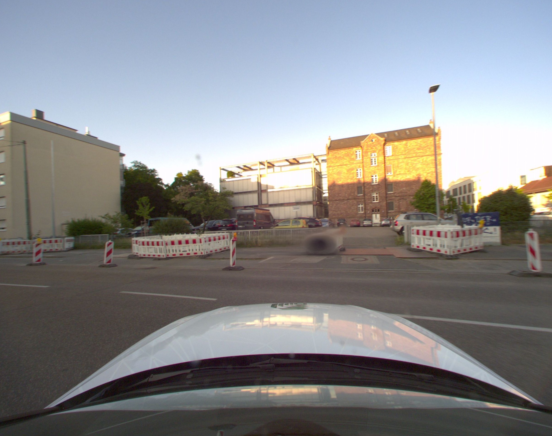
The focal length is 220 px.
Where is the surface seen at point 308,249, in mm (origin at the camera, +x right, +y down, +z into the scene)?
(1888, 1780, 12541)

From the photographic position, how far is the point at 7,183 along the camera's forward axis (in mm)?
28364

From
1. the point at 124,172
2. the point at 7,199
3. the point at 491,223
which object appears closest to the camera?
the point at 491,223

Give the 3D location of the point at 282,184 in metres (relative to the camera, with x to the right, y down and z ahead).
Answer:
(1.80, -8.11, 53.70)

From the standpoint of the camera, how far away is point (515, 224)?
459 inches

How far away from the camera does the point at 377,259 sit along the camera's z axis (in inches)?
346

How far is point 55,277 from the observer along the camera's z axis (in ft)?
30.0

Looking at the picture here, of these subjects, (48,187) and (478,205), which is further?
(48,187)

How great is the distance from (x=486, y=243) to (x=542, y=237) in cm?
260

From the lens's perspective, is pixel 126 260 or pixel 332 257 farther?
pixel 126 260

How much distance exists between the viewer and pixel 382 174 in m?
44.8

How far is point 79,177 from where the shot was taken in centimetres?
3421

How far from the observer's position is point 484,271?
630cm

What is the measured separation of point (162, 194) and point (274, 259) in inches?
1681

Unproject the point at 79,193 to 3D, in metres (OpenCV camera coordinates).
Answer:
(-28.84, -3.63, 34.06)

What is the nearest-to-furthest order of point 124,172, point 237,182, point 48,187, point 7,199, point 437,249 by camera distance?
point 437,249 < point 7,199 < point 48,187 < point 124,172 < point 237,182

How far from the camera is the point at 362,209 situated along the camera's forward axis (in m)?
47.2

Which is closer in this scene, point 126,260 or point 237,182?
point 126,260

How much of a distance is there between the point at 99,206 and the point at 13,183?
30.6ft

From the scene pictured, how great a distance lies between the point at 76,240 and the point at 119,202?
737 inches

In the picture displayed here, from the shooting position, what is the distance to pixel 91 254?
1659 centimetres

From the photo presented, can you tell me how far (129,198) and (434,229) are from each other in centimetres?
4374

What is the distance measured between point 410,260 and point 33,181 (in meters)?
42.1
